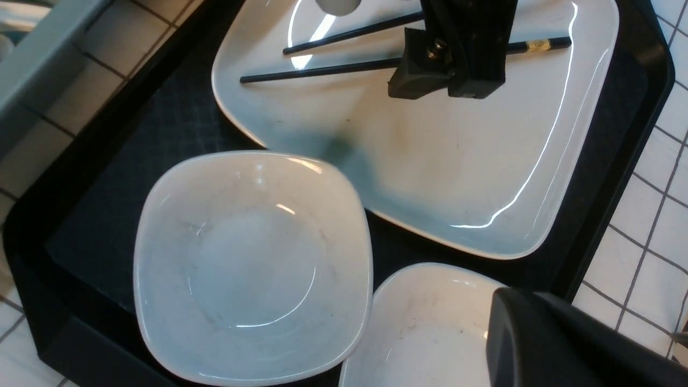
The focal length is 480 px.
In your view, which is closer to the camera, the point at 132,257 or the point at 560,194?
the point at 132,257

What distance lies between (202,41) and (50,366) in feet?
0.67

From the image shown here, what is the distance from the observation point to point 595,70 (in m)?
0.35

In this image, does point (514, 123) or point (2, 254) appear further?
point (514, 123)

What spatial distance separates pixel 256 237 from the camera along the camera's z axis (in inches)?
11.28

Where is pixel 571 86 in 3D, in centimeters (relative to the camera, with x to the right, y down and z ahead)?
(16.1, -8.1, 35.0)

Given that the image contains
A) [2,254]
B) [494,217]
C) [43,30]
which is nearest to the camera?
[43,30]

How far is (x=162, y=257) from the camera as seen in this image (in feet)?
0.85

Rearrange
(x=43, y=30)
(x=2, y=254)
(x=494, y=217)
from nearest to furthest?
(x=43, y=30)
(x=2, y=254)
(x=494, y=217)

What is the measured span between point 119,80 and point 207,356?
0.575 ft

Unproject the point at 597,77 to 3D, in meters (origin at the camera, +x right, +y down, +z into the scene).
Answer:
(0.178, -0.086, 0.345)

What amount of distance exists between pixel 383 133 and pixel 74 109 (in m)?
0.19

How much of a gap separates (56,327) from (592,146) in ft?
1.16

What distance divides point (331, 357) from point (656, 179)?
27.3 centimetres

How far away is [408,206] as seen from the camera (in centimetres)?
31.0

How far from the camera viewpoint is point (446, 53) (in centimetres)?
21.9

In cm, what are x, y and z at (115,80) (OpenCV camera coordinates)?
(-14.2, -7.3, 29.9)

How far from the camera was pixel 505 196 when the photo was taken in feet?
1.06

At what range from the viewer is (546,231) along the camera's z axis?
313 mm

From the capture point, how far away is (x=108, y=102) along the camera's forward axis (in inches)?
11.59

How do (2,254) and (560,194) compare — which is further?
(560,194)

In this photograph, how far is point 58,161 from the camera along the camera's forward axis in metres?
0.28

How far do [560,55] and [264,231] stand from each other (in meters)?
0.25
